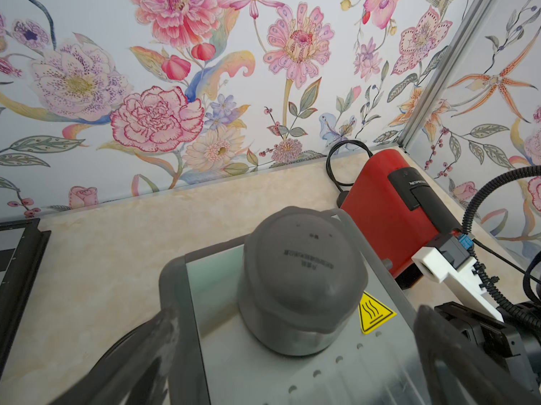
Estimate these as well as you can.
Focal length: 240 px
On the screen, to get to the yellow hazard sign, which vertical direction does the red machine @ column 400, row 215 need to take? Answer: down
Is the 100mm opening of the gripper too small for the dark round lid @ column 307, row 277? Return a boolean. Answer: false
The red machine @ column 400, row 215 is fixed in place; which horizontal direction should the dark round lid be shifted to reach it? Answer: right
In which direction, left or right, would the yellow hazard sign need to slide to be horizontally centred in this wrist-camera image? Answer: left
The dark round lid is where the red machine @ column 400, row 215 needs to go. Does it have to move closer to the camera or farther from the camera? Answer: closer
